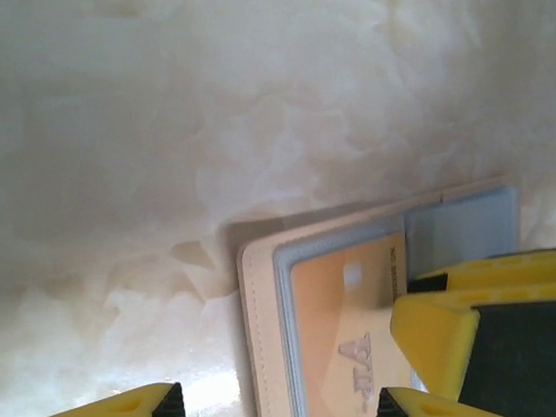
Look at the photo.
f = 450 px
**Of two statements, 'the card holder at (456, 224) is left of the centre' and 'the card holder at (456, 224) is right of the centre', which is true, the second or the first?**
The second.

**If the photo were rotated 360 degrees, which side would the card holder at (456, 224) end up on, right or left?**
Right.

